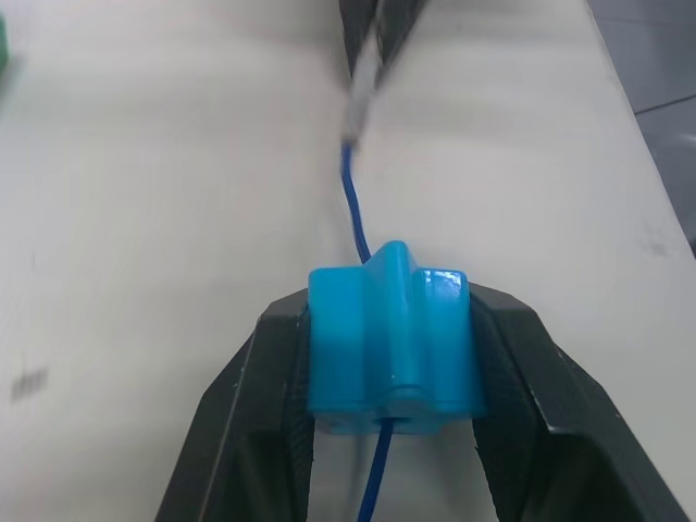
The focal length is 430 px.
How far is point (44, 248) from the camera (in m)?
0.107
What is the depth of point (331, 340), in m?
0.078
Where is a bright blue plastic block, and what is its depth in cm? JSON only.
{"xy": [393, 353], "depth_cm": 7.0}
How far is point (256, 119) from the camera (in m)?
0.126
